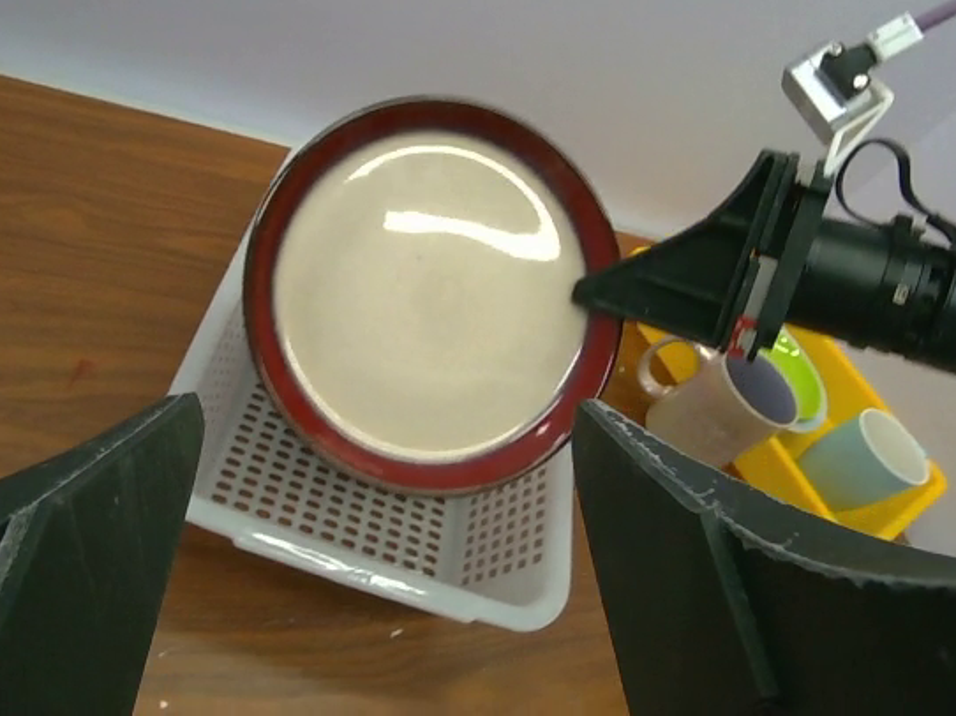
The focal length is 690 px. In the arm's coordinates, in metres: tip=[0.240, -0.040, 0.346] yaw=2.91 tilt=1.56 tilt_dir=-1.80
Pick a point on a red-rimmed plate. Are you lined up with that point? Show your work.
Red-rimmed plate: pixel (424, 240)
Spot straight below the gripper: (165, 708)
Error right in the picture: about 0.060 m
Error up in the picture: about 0.185 m
Picture right, in the arm's axes = (cos(yaw), sin(yaw)) = (cos(2.91), sin(2.91)) = (-0.973, 0.230)
Picture up, in the arm's axes = (-sin(yaw), cos(yaw)) = (-0.230, -0.973)
Move = error right * picture right + error up * picture up = 0.060 * (-0.973, 0.230) + 0.185 * (-0.230, -0.973) = (-0.101, -0.166) m
Goal = tip + move = (0.240, -0.040) + (-0.101, -0.166) = (0.139, -0.206) m
Distance to move = sqrt((-0.101)^2 + (-0.166)^2) = 0.194 m
Lined up (within 0.02 m)? 0.194 >= 0.02, so no
